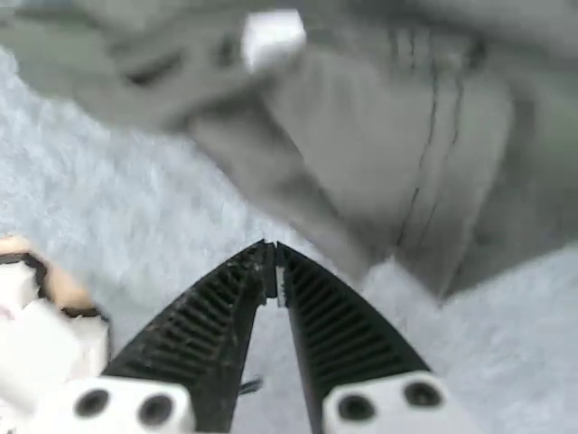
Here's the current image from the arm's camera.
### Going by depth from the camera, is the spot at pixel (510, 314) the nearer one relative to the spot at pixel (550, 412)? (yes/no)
yes

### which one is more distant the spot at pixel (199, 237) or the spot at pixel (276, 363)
the spot at pixel (276, 363)

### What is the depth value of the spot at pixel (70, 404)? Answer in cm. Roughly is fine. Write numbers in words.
seven centimetres

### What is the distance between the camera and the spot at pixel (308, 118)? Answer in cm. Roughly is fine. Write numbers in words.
seventeen centimetres

